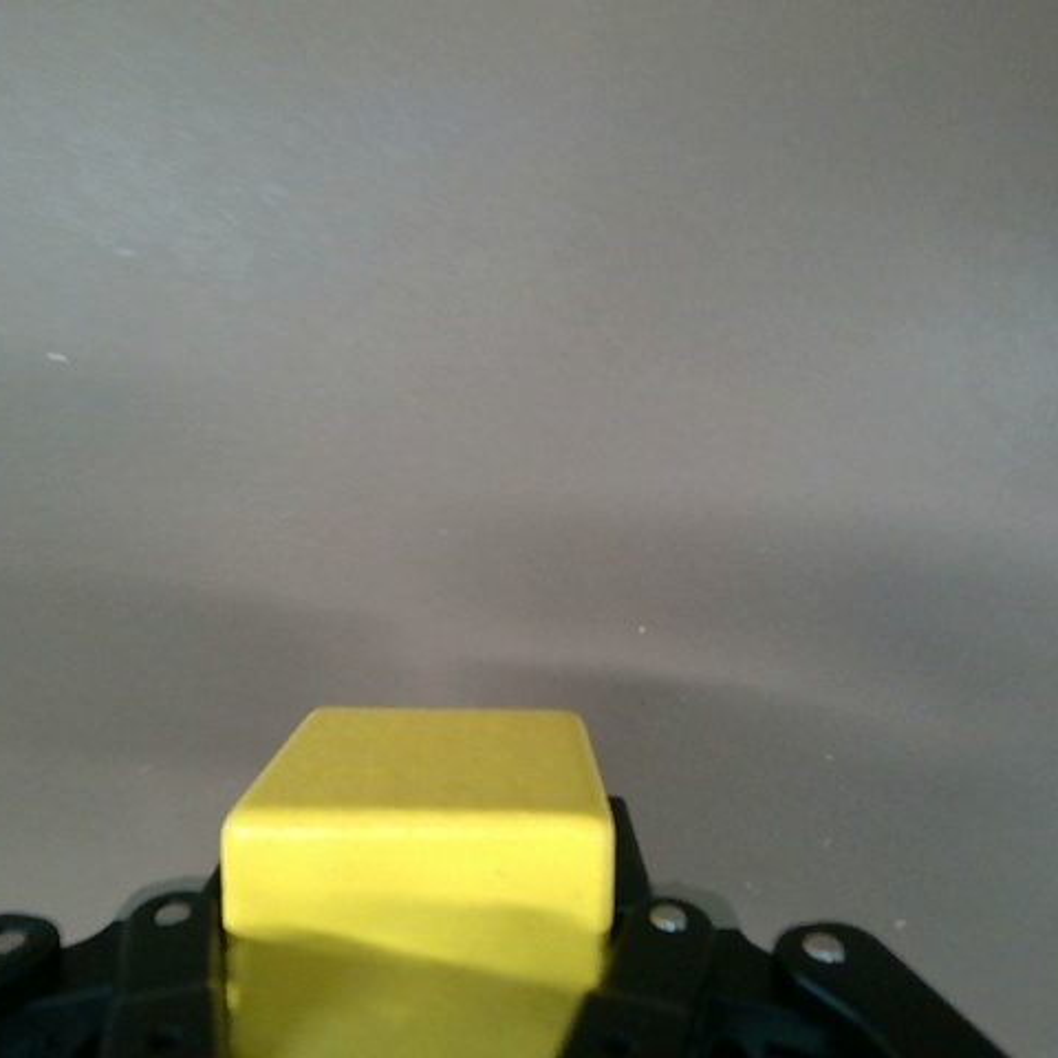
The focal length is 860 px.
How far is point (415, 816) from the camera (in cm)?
10.8
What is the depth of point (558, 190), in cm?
21.7
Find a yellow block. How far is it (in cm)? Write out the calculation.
Pixel: (419, 854)
Opposite edges: (223, 882), (611, 882)
Size in pixels = 611 − 223 = 388 px
True size ≈ 5.0 cm
Depth = focal length × true size / size in pixels = 860 × 5.0 / 388 = 11.1 cm
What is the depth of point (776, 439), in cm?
22.7
